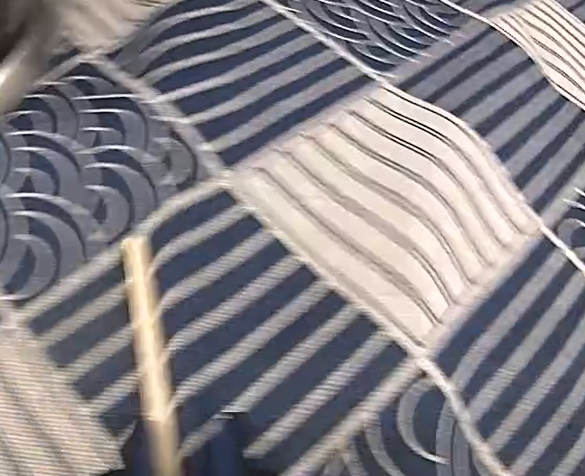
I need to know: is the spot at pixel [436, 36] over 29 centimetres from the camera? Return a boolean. False
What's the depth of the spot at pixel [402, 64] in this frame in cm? 20.1 centimetres
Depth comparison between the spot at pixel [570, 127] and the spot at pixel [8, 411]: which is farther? The spot at pixel [570, 127]
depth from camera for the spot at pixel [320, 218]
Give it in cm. 15.9 centimetres
